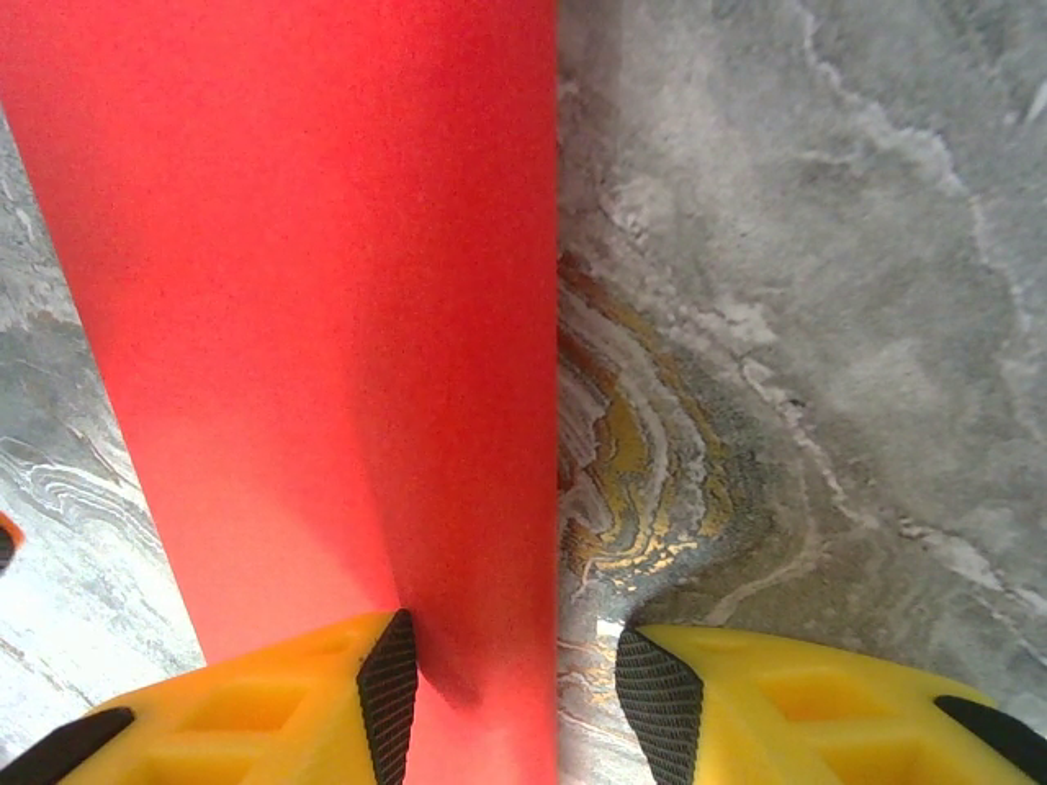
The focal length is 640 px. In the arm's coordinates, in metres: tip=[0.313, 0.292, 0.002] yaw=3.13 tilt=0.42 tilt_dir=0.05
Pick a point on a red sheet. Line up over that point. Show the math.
Red sheet: at (296, 195)
Spot straight below the gripper: (532, 634)
Error right in the image ≈ -0.029 m
Error up in the image ≈ 0.062 m
Image right, in the arm's axes = (cos(yaw), sin(yaw)) = (cos(3.13), sin(3.13)) = (-1.000, 0.012)
Image up, in the arm's axes = (-sin(yaw), cos(yaw)) = (-0.012, -1.000)
Move = error right * image right + error up * image up = -0.029 * (-1.000, 0.012) + 0.062 * (-0.012, -1.000) = (0.028, -0.062) m
New position = tip + move = (0.313, 0.292) + (0.028, -0.062) = (0.341, 0.230) m
Length of the move = sqrt(0.028^2 + (-0.062)^2) = 0.068 m
Already lined up (within 0.02 m)? 0.068 >= 0.02, so no
